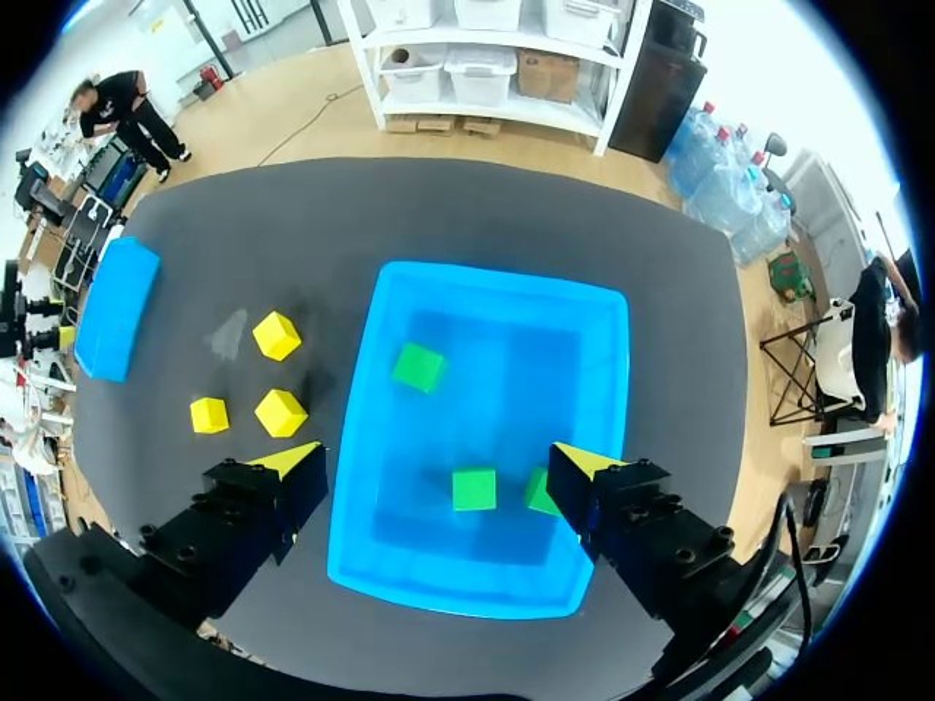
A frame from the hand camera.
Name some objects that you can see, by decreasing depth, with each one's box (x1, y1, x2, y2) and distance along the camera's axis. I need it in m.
white shelf: [381, 85, 602, 137]; 1.033 m
blue plastic tray: [327, 261, 628, 619]; 0.244 m
yellow cube: [253, 311, 301, 361]; 0.243 m
yellow cube: [190, 397, 229, 434]; 0.232 m
yellow cube: [254, 390, 308, 438]; 0.224 m
green cube: [392, 342, 447, 394]; 0.221 m
green cube: [524, 467, 561, 516]; 0.194 m
green cube: [453, 467, 497, 511]; 0.192 m

